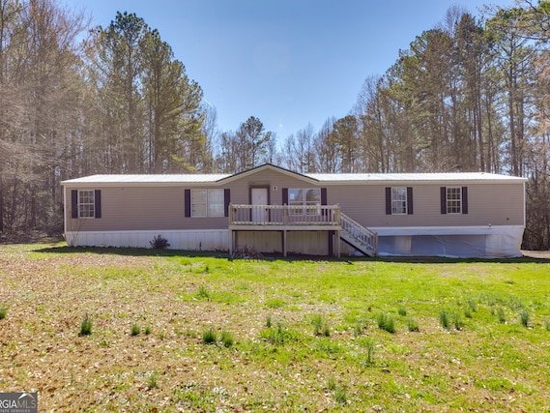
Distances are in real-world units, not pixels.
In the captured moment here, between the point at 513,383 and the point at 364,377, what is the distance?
1.57m

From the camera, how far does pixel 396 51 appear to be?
80.4 feet

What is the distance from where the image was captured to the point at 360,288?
7.38m

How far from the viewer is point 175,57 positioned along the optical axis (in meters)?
23.9

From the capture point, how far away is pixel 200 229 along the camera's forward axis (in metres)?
14.8

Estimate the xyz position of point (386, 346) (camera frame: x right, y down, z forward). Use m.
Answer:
(1.48, 1.85, 4.19)

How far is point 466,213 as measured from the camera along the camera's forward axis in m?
14.8

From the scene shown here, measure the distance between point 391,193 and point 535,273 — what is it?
6.45m

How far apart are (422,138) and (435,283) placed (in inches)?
736

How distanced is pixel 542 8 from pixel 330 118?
20083 mm

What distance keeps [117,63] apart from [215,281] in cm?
2079

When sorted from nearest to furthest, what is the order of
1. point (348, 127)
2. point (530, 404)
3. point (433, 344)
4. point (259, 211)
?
point (530, 404) → point (433, 344) → point (259, 211) → point (348, 127)

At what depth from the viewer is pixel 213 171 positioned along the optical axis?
30630 mm

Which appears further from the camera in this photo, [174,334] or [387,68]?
[387,68]

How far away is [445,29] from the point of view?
21949 millimetres

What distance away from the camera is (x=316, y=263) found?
11254mm

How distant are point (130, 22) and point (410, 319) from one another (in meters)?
25.5

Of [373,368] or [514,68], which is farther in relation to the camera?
[514,68]

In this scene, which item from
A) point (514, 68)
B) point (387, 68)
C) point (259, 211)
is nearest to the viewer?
point (259, 211)

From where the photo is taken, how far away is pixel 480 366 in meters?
3.70

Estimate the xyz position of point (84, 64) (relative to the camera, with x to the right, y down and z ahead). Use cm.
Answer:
(-1235, -924, 2121)

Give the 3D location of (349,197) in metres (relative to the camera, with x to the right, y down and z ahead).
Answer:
(3.52, -0.41, 14.95)

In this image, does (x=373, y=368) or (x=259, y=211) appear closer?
(x=373, y=368)
